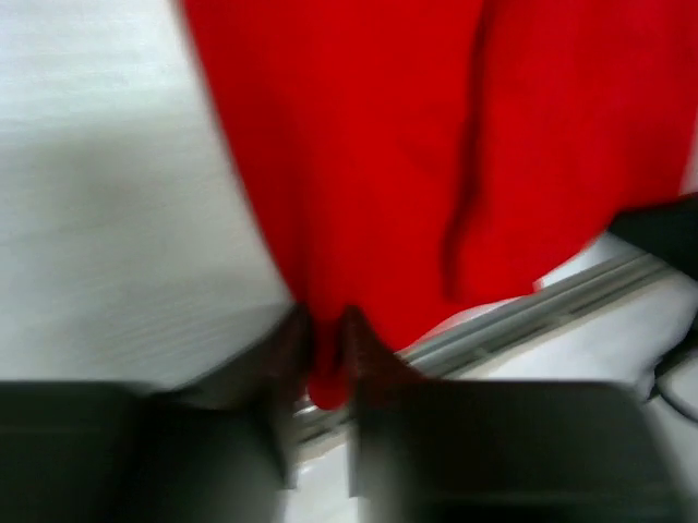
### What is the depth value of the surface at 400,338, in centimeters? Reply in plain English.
Looking through the camera, the surface at 400,338 is about 17.1 centimeters away.

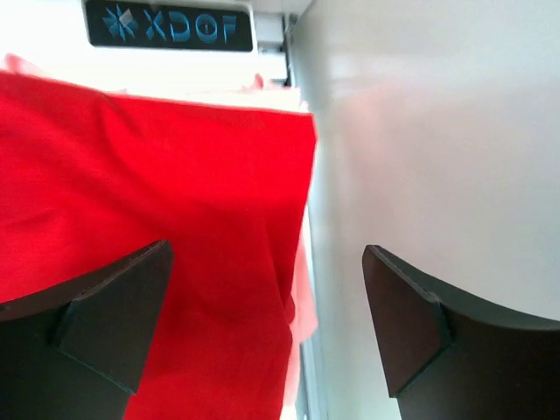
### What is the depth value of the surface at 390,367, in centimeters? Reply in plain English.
Looking through the camera, the surface at 390,367 is about 11.4 centimeters away.

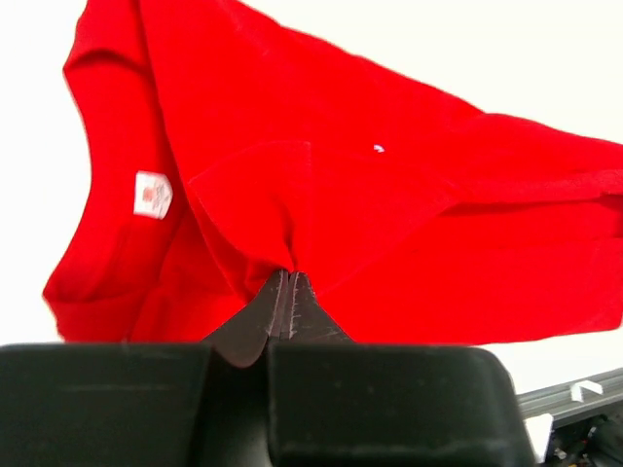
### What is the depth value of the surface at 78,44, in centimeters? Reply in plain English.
Looking through the camera, the surface at 78,44 is about 21.2 centimeters away.

